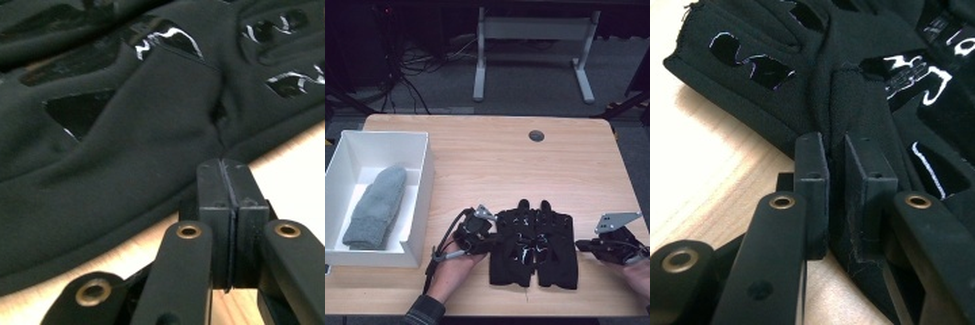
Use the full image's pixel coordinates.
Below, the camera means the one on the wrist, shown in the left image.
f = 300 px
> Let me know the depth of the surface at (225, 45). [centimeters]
Approximately 14 centimeters
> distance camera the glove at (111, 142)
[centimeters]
Approximately 12 centimeters
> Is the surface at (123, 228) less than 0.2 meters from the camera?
Yes
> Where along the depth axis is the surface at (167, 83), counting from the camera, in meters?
Approximately 0.13 meters
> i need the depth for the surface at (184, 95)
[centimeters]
Approximately 13 centimeters
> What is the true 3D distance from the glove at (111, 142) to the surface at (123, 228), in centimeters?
Approximately 3 centimeters
